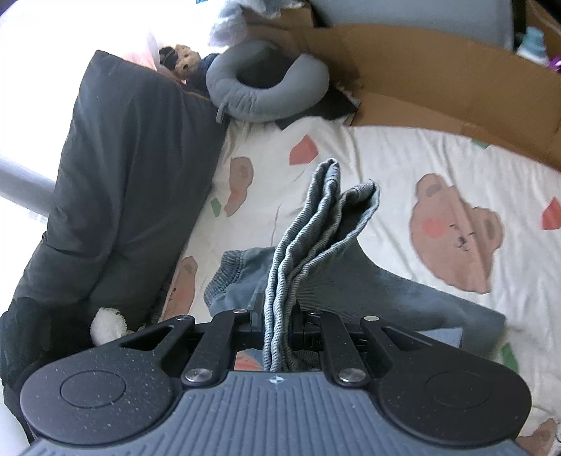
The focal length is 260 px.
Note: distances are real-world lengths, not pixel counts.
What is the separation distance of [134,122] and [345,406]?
26.46 inches

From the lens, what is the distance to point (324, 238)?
0.362ft

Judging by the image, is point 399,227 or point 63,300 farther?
point 63,300

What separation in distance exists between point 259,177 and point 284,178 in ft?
0.213

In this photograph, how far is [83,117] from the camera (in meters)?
0.464

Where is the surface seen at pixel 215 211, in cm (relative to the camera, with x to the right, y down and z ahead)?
(-16.6, -6.8, 68.8)

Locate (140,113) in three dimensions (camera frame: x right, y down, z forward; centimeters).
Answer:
(-33.4, -30.0, 51.7)

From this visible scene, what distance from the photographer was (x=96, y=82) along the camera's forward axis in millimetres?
446

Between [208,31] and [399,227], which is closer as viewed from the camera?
[399,227]

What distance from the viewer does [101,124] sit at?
48.4 centimetres

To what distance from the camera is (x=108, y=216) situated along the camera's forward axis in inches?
22.27

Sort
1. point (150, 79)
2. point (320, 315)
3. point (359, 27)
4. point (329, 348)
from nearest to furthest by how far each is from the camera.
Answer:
point (329, 348)
point (320, 315)
point (359, 27)
point (150, 79)

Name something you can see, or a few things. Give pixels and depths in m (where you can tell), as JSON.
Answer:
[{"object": "sheet", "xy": [403, 168], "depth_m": 0.465}, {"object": "grey neck pillow", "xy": [267, 92], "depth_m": 0.533}, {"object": "waistband", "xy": [228, 277]}, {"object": "small white plush toy", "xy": [109, 324], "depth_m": 0.563}, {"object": "small doll", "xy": [179, 60], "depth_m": 0.550}, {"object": "dark grey cushion", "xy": [130, 182], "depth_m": 0.567}]

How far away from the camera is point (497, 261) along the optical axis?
1.074ft

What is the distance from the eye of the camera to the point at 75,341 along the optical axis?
583 mm

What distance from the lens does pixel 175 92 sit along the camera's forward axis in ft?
1.829

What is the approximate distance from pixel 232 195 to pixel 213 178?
0.275 feet

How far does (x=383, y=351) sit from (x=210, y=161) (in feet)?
2.187
